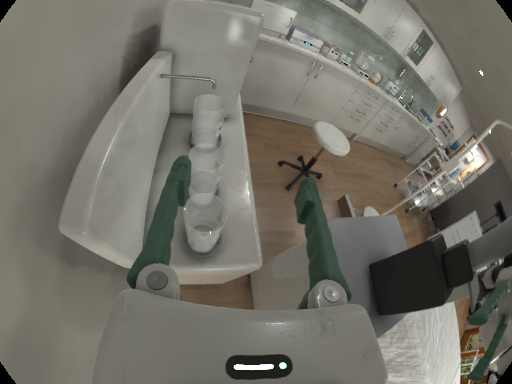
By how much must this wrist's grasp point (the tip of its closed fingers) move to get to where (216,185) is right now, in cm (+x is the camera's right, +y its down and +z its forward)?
(-7.8, -0.4, 23.0)

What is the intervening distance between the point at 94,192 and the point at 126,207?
0.112m

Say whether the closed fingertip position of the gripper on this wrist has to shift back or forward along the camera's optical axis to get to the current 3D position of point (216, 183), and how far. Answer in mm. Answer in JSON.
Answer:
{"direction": "forward", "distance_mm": 220}

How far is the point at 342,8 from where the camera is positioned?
1.053 m

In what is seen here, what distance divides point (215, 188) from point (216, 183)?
0.074 ft

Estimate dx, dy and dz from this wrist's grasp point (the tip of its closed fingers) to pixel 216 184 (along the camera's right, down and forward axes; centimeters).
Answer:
(-7.7, -0.6, 22.5)

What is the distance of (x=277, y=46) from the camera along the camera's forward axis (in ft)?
4.215

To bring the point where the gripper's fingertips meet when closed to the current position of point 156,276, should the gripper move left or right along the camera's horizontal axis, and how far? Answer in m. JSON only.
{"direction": "left", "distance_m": 0.030}

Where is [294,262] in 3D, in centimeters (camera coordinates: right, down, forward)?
(12.8, 23.4, 57.6)

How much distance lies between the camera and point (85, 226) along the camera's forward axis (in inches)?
5.28

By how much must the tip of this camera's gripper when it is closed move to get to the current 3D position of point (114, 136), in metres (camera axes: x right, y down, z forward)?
(-0.187, -0.067, 0.021)

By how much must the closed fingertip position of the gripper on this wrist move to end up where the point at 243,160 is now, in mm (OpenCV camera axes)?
(-29, -89, 402)

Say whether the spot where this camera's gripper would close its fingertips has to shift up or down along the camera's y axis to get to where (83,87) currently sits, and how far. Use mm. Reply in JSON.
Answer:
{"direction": "up", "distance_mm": 186}

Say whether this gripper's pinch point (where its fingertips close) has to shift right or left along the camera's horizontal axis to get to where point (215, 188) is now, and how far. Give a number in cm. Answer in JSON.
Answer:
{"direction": "left", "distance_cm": 8.2}

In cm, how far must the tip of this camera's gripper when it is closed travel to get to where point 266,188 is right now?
133.7

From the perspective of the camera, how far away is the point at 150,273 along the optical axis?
6.2 cm

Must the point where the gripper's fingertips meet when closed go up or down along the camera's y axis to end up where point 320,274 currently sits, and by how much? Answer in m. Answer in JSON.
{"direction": "down", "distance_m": 0.055}

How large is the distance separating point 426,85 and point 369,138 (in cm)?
162.7

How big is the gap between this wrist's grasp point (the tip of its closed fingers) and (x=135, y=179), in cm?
25.5

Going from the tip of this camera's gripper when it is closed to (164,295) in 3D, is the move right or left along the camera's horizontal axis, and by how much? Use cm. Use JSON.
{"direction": "left", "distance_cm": 2.4}
